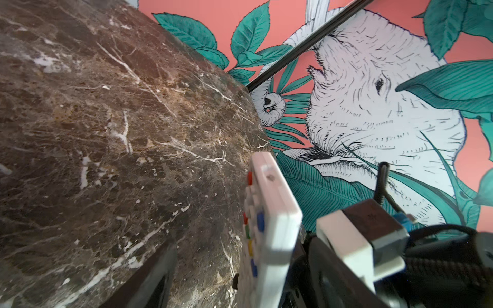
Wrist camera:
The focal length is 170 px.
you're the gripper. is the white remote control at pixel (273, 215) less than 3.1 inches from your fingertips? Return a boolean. True
